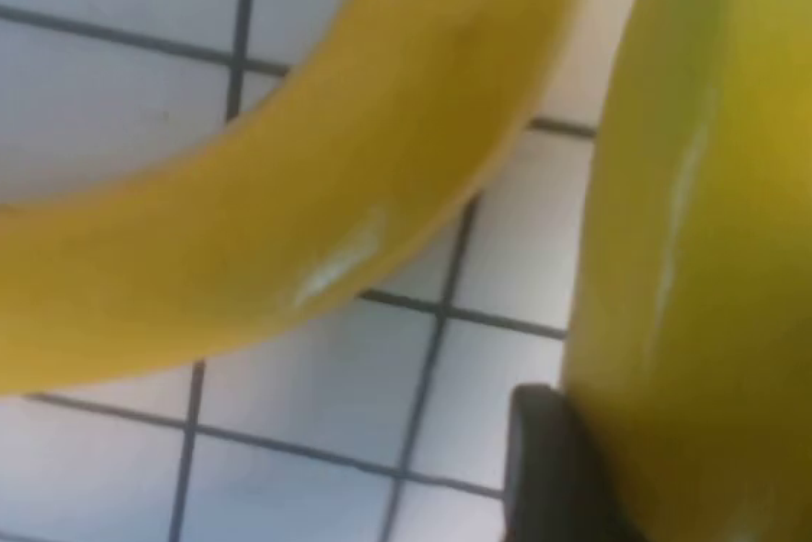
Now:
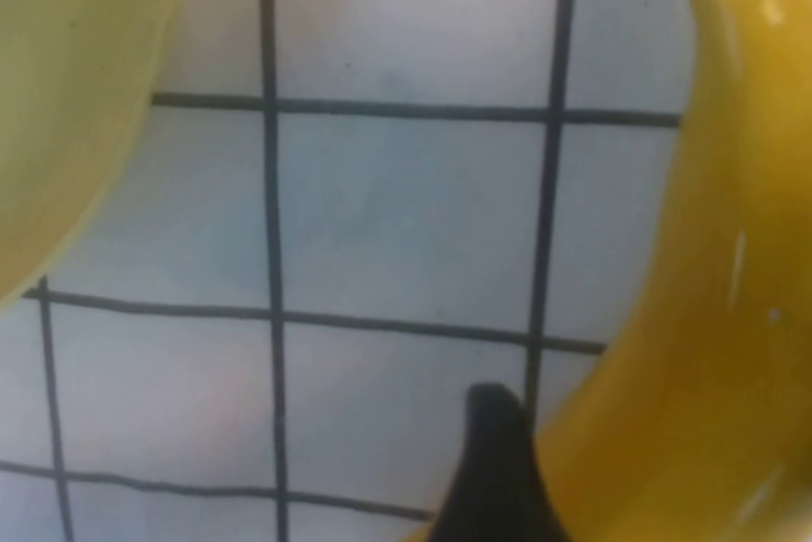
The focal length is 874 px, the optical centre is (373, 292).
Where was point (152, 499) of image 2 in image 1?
out of view
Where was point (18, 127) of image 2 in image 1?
out of view
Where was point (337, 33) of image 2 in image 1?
out of view
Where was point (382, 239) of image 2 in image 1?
out of view
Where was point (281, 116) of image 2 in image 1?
out of view
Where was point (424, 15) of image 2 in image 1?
out of view
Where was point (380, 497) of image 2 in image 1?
hidden
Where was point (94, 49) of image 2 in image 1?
out of view
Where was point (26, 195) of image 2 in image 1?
out of view
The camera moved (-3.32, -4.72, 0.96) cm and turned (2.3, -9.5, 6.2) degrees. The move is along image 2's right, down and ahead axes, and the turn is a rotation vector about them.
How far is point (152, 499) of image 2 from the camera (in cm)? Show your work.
In image 1: out of view, so can't triangulate
Depth by eye ≈ 20.5 cm
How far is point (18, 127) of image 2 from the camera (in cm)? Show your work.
In image 1: out of view, so can't triangulate
Depth by eye ≈ 17.8 cm
